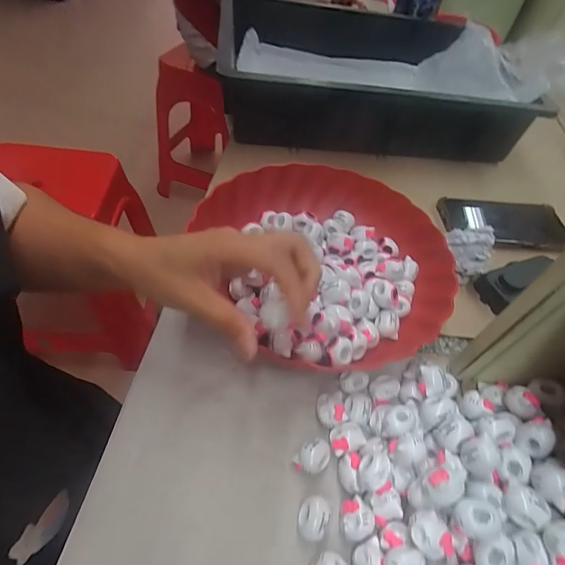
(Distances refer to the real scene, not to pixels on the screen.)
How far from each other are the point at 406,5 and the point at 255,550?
2.992 feet

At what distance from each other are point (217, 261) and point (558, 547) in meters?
0.247

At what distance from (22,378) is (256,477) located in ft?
0.536

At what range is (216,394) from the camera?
0.934 ft

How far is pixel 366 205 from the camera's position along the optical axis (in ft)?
1.400

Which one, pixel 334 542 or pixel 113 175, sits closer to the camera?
pixel 334 542

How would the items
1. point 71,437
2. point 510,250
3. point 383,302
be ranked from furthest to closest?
point 510,250
point 383,302
point 71,437

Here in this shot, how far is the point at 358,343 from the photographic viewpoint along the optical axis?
0.291m

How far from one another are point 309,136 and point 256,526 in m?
0.469

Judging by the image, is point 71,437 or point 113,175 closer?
point 71,437

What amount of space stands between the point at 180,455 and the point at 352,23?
0.712 metres

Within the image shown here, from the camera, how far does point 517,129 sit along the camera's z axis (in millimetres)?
470

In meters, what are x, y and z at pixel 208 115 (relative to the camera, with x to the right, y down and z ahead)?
(-0.323, -0.736, 1.662)

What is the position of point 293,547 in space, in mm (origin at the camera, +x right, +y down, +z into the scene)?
(7, 172, 224)

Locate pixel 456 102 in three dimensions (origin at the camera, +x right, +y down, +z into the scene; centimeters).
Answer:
(21.6, -22.2, 44.7)

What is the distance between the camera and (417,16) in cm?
66.1

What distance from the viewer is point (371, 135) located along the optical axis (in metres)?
0.493

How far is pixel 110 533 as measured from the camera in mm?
218

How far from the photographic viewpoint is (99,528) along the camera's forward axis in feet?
0.713

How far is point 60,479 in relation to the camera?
22.8cm

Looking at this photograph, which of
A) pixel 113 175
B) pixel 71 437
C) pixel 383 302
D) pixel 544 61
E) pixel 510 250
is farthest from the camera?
pixel 113 175

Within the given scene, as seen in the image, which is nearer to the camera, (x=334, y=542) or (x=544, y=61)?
(x=334, y=542)

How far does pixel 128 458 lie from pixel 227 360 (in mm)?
99
